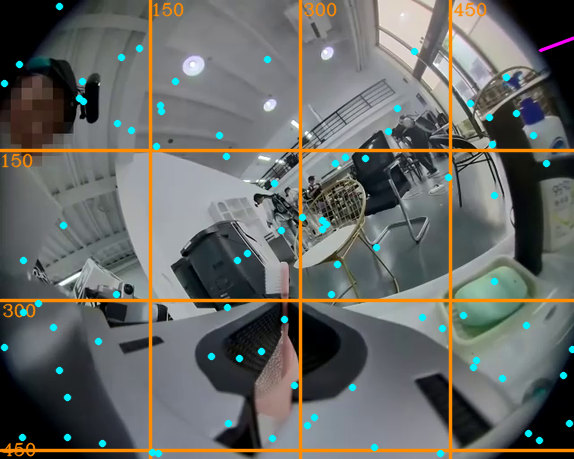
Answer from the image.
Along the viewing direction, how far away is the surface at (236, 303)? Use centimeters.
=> 107
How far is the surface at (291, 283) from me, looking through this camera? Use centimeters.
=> 174
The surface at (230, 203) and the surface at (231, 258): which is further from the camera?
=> surface at (230, 203)
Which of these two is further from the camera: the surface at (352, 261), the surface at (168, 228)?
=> surface at (168, 228)
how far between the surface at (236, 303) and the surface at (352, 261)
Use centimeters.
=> 121
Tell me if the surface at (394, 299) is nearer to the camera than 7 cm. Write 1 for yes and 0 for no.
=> 0
